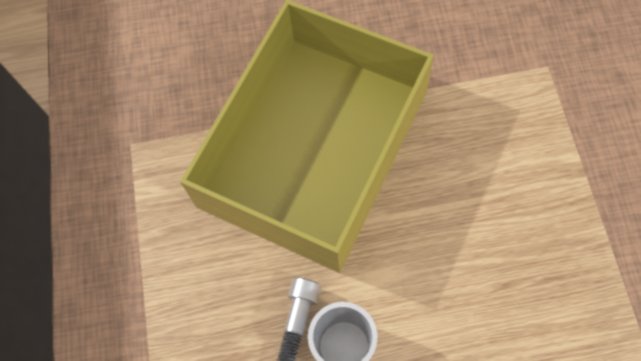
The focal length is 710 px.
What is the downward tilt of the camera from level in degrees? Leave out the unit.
68
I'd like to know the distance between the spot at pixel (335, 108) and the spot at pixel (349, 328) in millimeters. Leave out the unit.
199
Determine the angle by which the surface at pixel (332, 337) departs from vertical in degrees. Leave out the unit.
90
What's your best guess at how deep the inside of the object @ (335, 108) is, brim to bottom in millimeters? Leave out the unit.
60
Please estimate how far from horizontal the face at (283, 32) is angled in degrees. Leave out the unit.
90
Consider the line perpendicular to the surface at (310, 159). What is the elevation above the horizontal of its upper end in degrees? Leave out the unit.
90
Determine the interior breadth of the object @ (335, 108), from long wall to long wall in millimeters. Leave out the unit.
132
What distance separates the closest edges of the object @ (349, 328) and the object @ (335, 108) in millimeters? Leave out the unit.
35
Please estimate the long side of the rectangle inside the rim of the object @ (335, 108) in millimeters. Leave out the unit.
181
